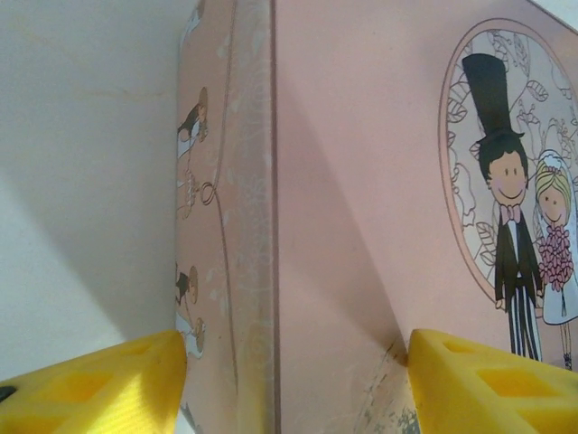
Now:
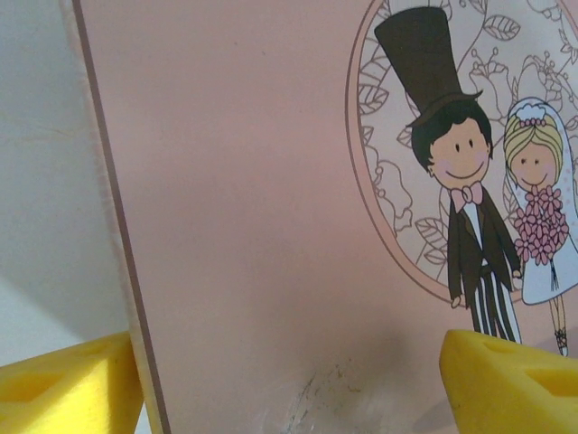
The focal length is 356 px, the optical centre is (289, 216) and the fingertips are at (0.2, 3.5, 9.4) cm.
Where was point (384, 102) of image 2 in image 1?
[463, 117]
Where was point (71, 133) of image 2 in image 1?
[137, 97]
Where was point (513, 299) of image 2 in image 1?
[537, 315]
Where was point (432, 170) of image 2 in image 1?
[489, 184]
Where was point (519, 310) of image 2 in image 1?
[540, 326]
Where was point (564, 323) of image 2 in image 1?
[570, 348]
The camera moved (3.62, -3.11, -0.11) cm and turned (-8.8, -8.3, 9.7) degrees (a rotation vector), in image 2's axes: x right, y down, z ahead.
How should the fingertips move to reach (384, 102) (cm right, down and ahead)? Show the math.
In image 1: (463, 117)
Lens distortion: small
With the camera's turn undone = (463, 117) rotated by (8.8, 8.3, -9.7) degrees = (519, 5)
Disparity in x = 519 - 384 = 135 px
Pixels from centre = 519 - 289 = 230 px
Depth = (focal length * move right - pixels from centre * move ahead) / disparity = (356 * 3.62 - 230 * (-0.11)) / 135 = (1288.72 - (-25.3)) / 135 = 1314.02 / 135 = 9.7 cm
Right of the camera = (x - centre x) * depth / focal length = (384 - 289) * 9.7 / 356 = 2.6 cm
Down from the camera = (y - centre y) * depth / focal length = (102 - 216) * 9.7 / 356 = -3.1 cm
Offset = (right, down, depth) - fingertips = (2.6, -3.1, 9.7) - (0.2, 3.5, 9.4) = (2.4, -6.6, 0.3) cm
Would closing now pinch that exact spot? no
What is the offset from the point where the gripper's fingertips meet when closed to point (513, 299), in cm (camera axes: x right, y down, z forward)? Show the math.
In image 1: (537, 315)
Lens distortion: small
With the camera's turn undone = (537, 315) rotated by (8.8, 8.3, -9.7) degrees = (626, 215)
Disparity in x = 626 - 513 = 113 px
Pixels from centre = 626 - 289 = 337 px
Depth = (focal length * move right - pixels from centre * move ahead) / disparity = (356 * 3.62 - 337 * (-0.11)) / 113 = (1288.72 - (-37.07)) / 113 = 1325.79 / 113 = 11.7 cm
Right of the camera = (x - centre x) * depth / focal length = (513 - 289) * 11.7 / 356 = 7.4 cm
Down from the camera = (y - centre y) * depth / focal length = (299 - 216) * 11.7 / 356 = 2.7 cm
Offset = (right, down, depth) - fingertips = (7.4, 2.7, 11.7) - (0.2, 3.5, 9.4) = (7.2, -0.8, 2.3) cm
Would closing now pinch that exact spot? no
